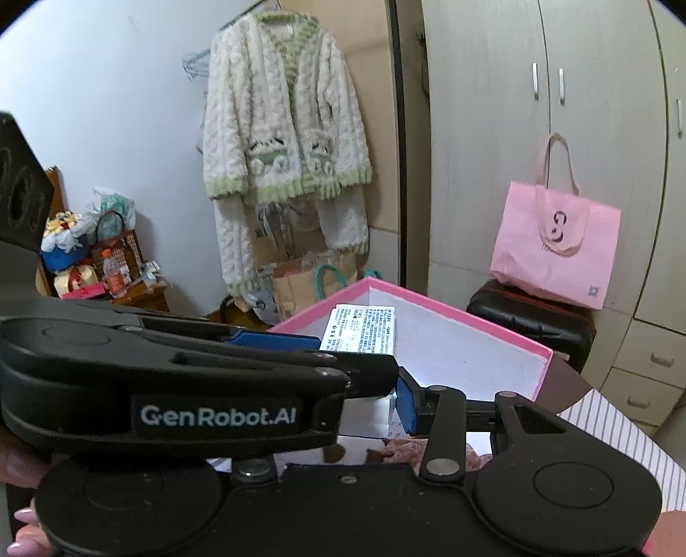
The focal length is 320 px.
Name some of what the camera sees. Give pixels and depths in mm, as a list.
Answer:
- pink box [428, 300]: 297 mm

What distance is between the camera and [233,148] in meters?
0.77

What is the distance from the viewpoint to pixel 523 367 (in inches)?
9.61

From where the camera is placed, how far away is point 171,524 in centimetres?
3.7

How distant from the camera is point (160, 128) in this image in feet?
3.50

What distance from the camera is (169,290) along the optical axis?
1364 millimetres

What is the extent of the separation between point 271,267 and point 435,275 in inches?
25.96

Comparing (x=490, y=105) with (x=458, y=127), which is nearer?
(x=490, y=105)

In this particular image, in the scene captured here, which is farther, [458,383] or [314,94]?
[314,94]

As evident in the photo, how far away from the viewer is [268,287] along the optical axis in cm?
124.7

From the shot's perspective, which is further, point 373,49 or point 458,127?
point 373,49

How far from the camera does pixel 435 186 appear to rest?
898mm

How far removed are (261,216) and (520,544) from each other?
155.9cm

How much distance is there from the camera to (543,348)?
0.22m

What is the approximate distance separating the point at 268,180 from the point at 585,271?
0.89 m

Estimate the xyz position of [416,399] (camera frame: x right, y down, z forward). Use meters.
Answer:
(0.025, 0.034, 0.108)

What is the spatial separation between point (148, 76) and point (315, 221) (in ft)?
3.42

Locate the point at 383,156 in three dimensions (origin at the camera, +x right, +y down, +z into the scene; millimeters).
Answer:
(133, -531, 1062)
